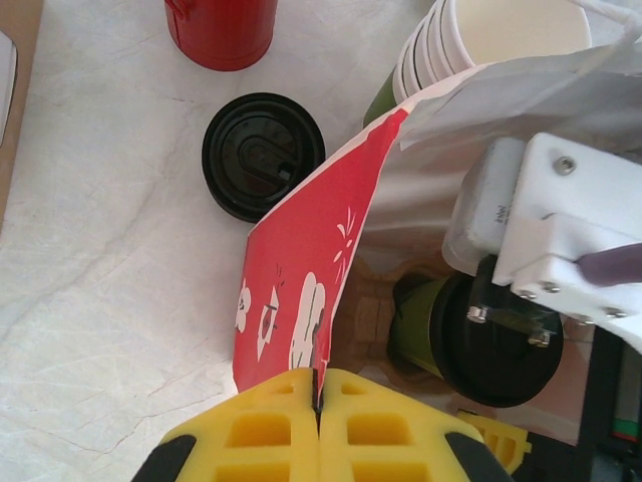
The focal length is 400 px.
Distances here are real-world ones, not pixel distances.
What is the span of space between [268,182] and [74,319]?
7.11 inches

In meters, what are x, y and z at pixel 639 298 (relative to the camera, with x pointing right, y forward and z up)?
(0.085, 0.102, -0.015)

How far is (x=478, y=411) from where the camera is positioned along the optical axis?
28.3 cm

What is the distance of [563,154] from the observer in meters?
0.115

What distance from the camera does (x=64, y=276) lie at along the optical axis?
0.979ft

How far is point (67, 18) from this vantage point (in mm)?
318

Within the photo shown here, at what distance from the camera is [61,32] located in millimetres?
316

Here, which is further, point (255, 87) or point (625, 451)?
point (255, 87)

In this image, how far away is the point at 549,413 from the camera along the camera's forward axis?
0.863 ft

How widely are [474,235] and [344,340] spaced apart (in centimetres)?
21.4

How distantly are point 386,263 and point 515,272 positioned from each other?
21.5cm

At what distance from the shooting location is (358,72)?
0.376 metres

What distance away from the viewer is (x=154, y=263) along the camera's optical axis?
12.39 inches

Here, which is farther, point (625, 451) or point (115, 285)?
point (115, 285)

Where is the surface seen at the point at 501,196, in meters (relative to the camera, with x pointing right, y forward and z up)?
(0.056, 0.118, 0.014)

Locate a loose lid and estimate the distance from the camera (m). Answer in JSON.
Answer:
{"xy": [263, 155], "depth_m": 0.298}

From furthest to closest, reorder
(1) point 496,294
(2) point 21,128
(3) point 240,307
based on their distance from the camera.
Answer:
(2) point 21,128 > (3) point 240,307 > (1) point 496,294

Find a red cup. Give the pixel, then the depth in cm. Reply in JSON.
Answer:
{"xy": [222, 30], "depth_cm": 29.0}

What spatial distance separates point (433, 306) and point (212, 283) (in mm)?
177
